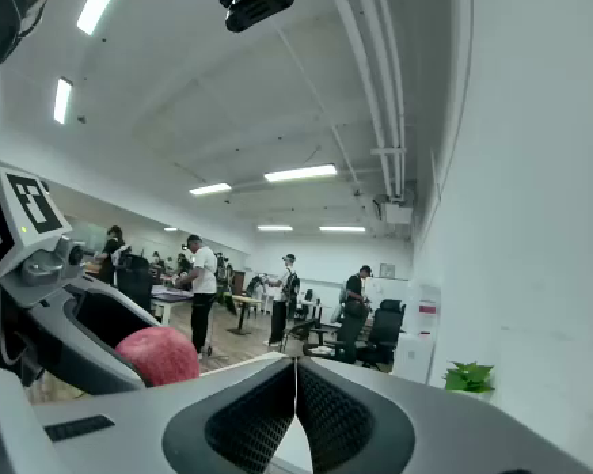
Operator: The point at (x=371, y=340) vs the point at (x=265, y=182), which is nearer the lens?
Robot: The point at (x=371, y=340).
Operator: The point at (x=367, y=242) vs the point at (x=230, y=169), which is nearer the lens?
Robot: The point at (x=230, y=169).
Operator: The point at (x=171, y=205) vs the point at (x=159, y=135), which is nearer the lens?
Robot: The point at (x=159, y=135).
Operator: Tell me if the point at (x=221, y=177) is beyond 3 meters from the camera.
Robot: Yes.
